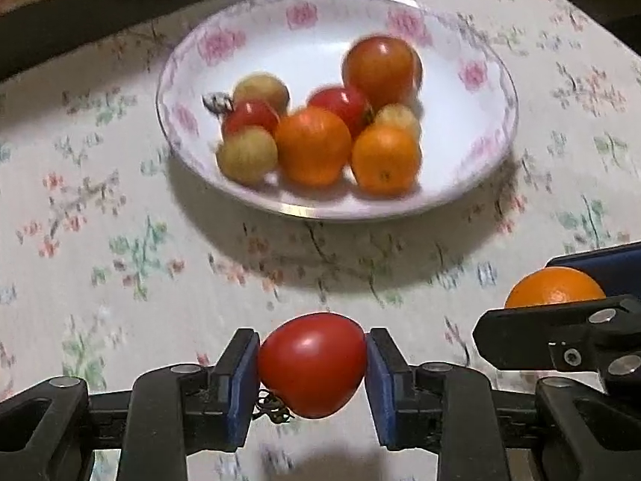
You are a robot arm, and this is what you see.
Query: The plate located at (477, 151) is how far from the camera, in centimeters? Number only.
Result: 26.0
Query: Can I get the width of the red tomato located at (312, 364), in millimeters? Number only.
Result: 29
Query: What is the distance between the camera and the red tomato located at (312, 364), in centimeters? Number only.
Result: 14.1
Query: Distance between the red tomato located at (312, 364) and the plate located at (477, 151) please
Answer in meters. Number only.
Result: 0.158
